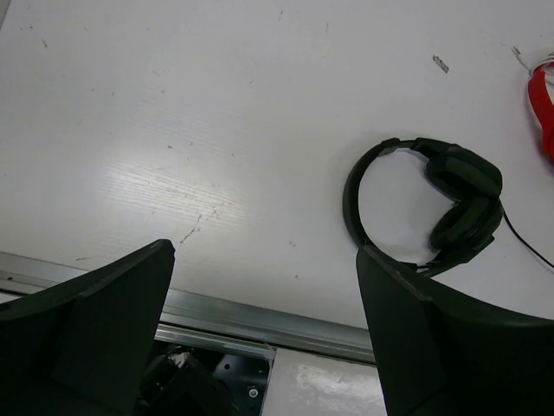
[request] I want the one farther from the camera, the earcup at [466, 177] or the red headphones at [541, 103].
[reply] the red headphones
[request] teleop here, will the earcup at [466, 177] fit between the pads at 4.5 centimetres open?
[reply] no
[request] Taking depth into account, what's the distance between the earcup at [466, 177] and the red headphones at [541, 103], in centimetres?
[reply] approx. 19.7 centimetres
